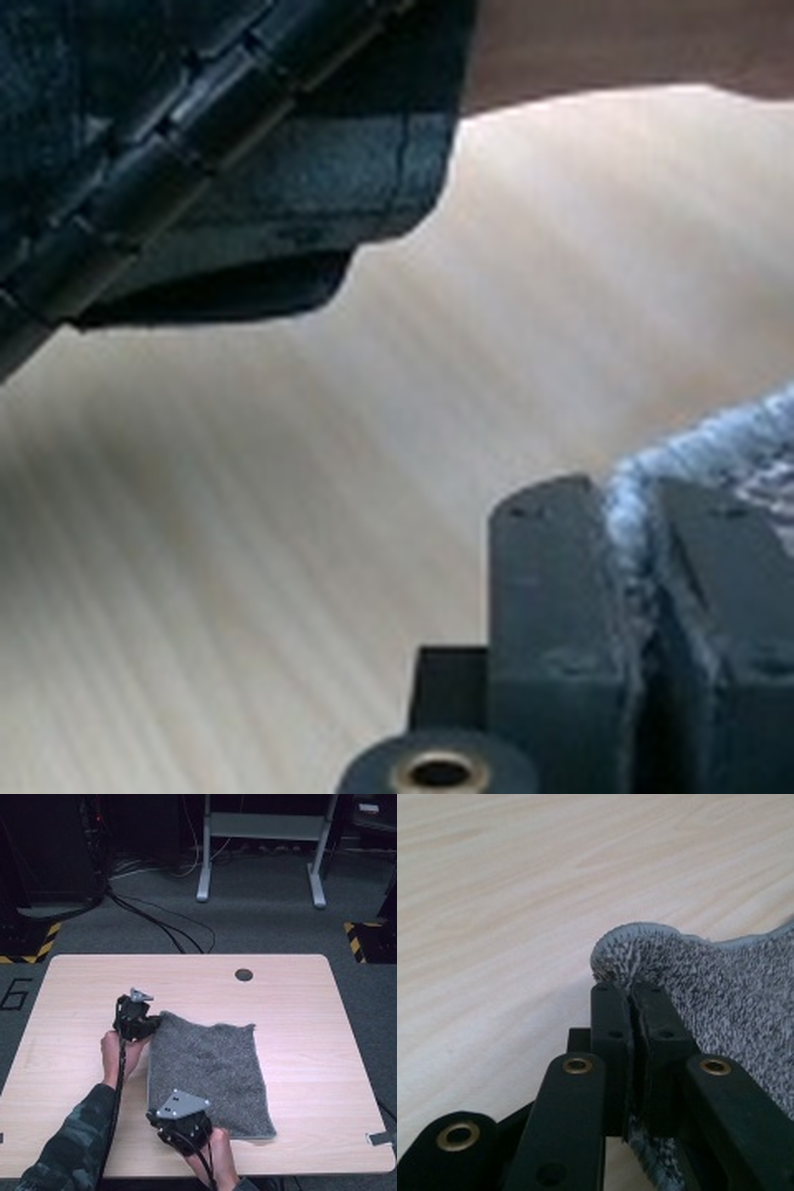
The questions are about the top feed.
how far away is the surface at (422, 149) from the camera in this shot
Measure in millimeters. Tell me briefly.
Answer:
In this image, the depth of the surface at (422, 149) is roughly 160 millimeters.
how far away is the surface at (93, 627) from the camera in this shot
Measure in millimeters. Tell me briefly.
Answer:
In this image, the depth of the surface at (93, 627) is roughly 198 millimeters.
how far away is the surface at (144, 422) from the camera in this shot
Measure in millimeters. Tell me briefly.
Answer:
In this image, the depth of the surface at (144, 422) is roughly 228 millimeters.
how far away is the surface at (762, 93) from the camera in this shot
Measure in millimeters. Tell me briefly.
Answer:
In this image, the depth of the surface at (762, 93) is roughly 184 millimeters.
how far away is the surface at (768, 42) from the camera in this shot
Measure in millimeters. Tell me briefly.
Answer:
In this image, the depth of the surface at (768, 42) is roughly 172 millimeters.
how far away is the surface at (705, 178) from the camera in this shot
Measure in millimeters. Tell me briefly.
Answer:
In this image, the depth of the surface at (705, 178) is roughly 262 millimeters.
